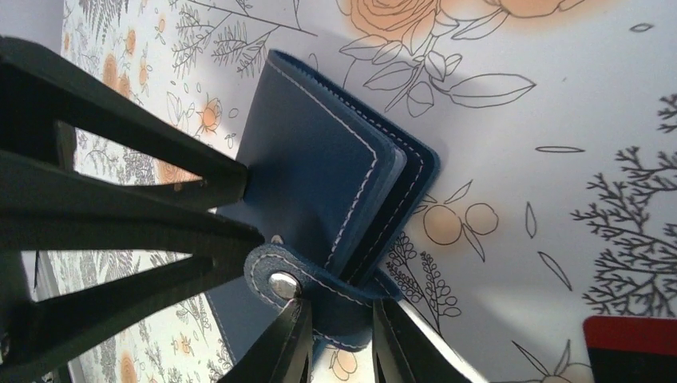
Is the surface at (245, 325) more than 0.06 meters from where the picture was taken?
Answer:
Yes
Along the viewing direction, how far away is the surface at (346, 178)? (in metres)
Answer:
Approx. 0.091 meters
How far are the surface at (245, 325) and the surface at (346, 178) from each other? (in metres)
Answer:
Approx. 0.079 meters
The surface at (615, 33) closer than 0.053 meters to the lens?
Answer:
No
The surface at (405, 199) is how far from the camera? (in metres)
Answer:
Approx. 0.095 meters
